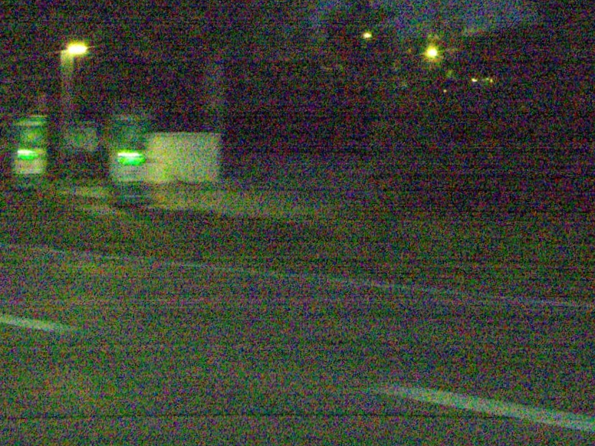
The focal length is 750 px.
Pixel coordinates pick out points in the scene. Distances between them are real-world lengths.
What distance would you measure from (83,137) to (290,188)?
1127 centimetres

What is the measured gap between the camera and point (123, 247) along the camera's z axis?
11.3m

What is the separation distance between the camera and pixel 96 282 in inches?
341

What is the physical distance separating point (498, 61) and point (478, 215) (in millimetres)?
2884

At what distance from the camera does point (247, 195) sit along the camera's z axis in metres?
21.8

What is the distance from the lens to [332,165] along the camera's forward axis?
37035mm

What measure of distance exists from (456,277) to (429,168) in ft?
14.6

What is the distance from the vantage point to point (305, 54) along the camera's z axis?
52.8 meters

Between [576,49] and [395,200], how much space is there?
154 inches

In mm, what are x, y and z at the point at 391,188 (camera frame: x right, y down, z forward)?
(1708, -624, 13857)

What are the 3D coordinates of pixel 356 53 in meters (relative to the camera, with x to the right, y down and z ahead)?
(3.77, -10.54, 47.96)

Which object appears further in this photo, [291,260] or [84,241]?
[84,241]

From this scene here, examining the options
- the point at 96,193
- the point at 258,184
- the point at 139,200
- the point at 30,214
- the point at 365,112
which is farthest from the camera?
the point at 365,112

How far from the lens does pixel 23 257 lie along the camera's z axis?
1061 centimetres

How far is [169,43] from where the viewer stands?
30054mm

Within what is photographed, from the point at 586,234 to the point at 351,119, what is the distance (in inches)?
1352

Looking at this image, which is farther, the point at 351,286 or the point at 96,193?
the point at 96,193

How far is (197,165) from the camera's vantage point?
27.8 m

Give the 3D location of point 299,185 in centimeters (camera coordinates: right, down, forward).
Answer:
(5, -134, 2712)

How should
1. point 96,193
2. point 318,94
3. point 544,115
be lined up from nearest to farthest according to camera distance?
point 544,115
point 96,193
point 318,94

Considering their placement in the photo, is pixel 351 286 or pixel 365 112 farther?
pixel 365 112

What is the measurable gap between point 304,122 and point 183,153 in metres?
22.3

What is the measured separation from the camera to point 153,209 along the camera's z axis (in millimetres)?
15756
